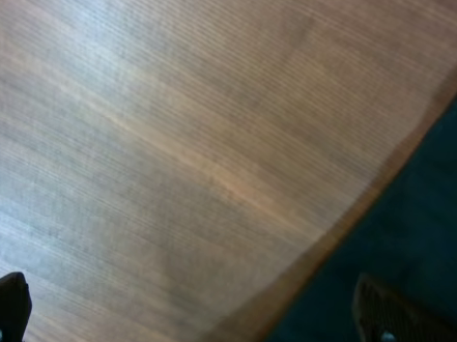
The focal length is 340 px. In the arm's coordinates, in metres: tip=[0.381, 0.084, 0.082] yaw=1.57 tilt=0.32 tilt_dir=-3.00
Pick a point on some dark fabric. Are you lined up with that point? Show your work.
Dark fabric: pixel (436, 239)
Spot straight below the gripper: (200, 209)
Offset right in the picture ≈ 0.131 m
Offset up in the picture ≈ -0.016 m
Picture right, in the arm's axes = (cos(yaw), sin(yaw)) = (cos(1.57), sin(1.57)) = (0.001, 1.000)
Picture up, in the arm's axes = (-sin(yaw), cos(yaw)) = (-1.000, 0.001)
Move = offset right × picture right + offset up × picture up = 0.131 × (0.001, 1.000) + (-0.016) × (-1.000, 0.001) = (0.016, 0.131) m
Goal = tip + move = (0.381, 0.084) + (0.016, 0.131) = (0.397, 0.215) m
Distance to move = √(0.016² + 0.131²) = 0.132 m
Lined up (within 0.02 m)? 0.132 ≥ 0.02, so no
